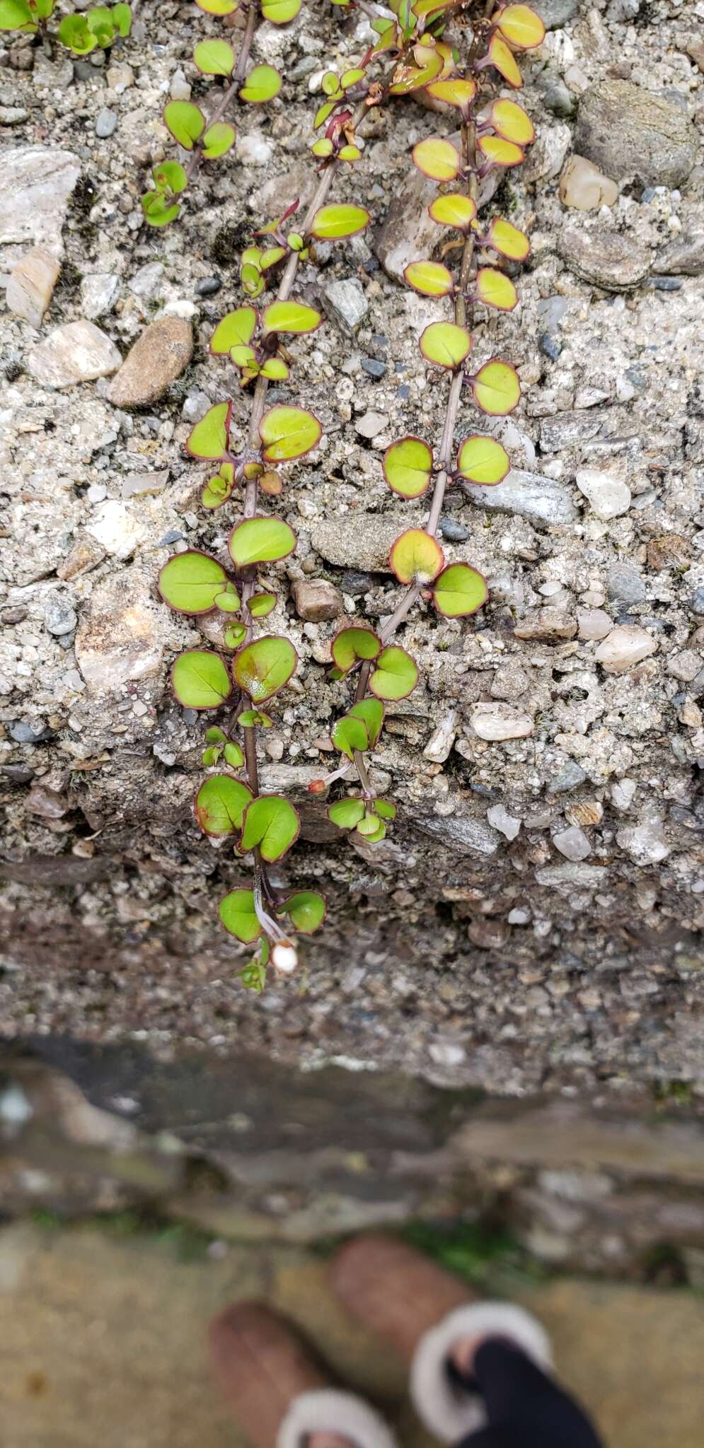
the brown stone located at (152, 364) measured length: 1.0 inches
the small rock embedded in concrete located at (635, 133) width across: 1.2 inches
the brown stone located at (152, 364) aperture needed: 0.5 inches
